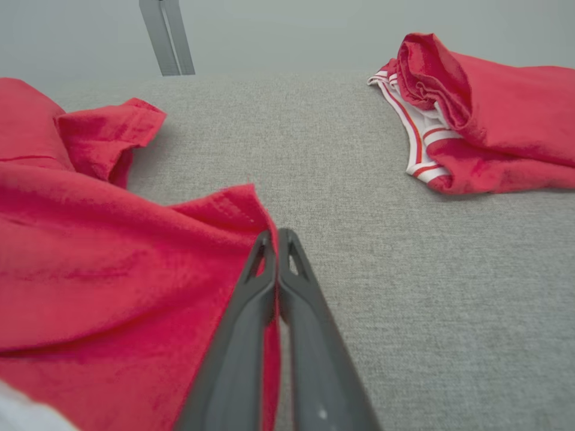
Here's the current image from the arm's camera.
Question: How far off is point x=383, y=237 from whoever took this picture, in centimeters?
Answer: about 16.8 centimetres

Question: Depth to point x=563, y=377, please. Answer in centimeters.
Answer: about 12.4 centimetres

Question: Report the depth value at point x=15, y=226. Answer in centimeters.
Answer: about 12.4 centimetres

